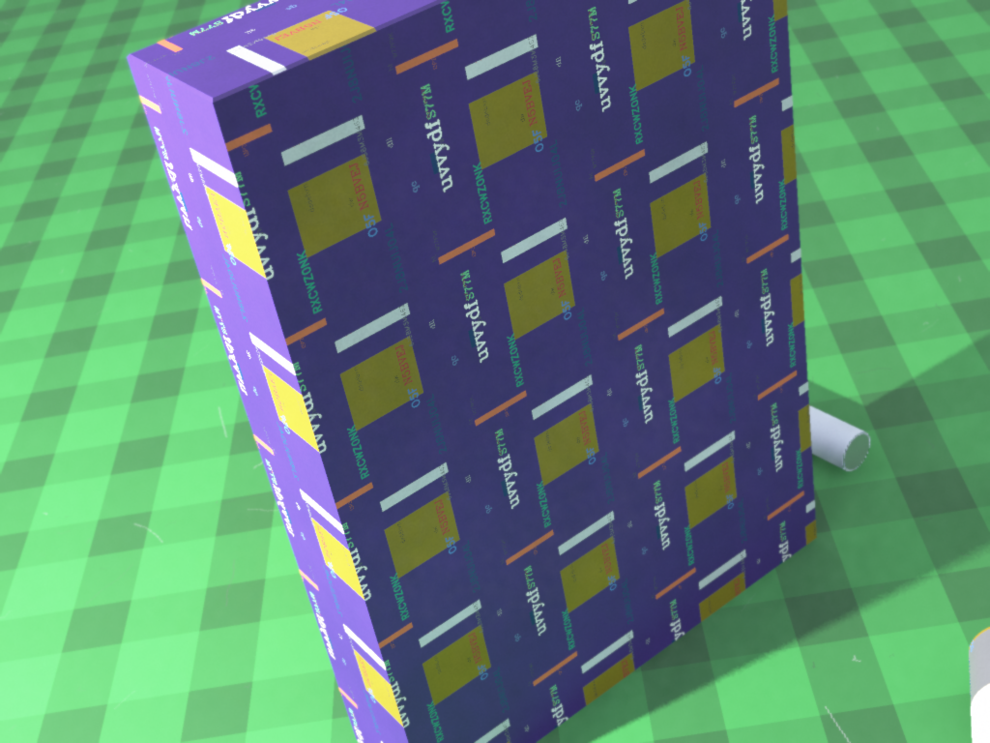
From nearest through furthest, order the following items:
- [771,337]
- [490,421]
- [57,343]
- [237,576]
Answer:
[490,421], [771,337], [237,576], [57,343]

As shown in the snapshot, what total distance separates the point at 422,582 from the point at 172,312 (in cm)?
41.4

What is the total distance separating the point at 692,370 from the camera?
1.629ft

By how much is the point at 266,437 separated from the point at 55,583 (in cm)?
24.6

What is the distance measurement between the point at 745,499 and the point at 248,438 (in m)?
0.273

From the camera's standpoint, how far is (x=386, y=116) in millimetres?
380

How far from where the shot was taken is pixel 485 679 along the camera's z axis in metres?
0.493

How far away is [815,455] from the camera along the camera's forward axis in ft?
2.043

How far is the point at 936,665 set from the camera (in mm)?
522

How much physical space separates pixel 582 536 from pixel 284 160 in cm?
18.9

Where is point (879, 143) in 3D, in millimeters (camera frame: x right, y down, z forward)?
(226, -134, 844)

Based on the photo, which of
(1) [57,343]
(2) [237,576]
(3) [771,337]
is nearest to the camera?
(3) [771,337]

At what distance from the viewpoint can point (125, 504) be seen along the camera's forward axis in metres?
0.684

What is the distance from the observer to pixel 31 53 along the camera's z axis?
122.1 centimetres

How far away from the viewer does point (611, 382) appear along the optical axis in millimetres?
474

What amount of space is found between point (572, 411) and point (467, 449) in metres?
0.042

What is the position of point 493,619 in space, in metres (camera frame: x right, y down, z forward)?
(0.000, 0.083, 0.483)

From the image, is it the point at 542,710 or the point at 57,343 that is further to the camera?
the point at 57,343

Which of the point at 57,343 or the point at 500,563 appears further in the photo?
the point at 57,343

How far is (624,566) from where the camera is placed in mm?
515

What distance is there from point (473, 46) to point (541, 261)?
0.074m

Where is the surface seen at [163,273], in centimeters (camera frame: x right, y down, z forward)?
(-19.9, -5.9, 86.4)
